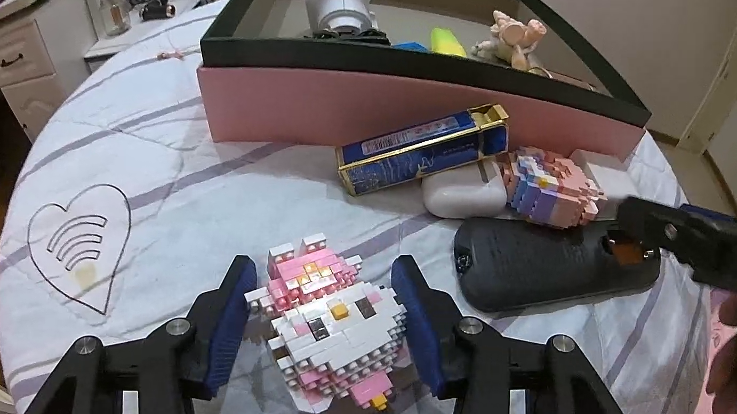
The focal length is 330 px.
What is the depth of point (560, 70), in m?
0.230
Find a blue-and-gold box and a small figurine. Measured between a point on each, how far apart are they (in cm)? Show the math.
Blue-and-gold box: pixel (475, 134), depth ≈ 12.9 cm
Small figurine: pixel (338, 341), depth ≈ 8.4 cm
Offset across the image ≈ 8.9 cm
Depth offset = 12.9 − 8.4 = 4.5 cm
Straight-line distance = √(offset across the image² + depth offset²) = √(8.9² + 4.5²) = 10.0 cm
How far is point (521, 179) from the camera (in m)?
0.134
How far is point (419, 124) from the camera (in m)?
0.153
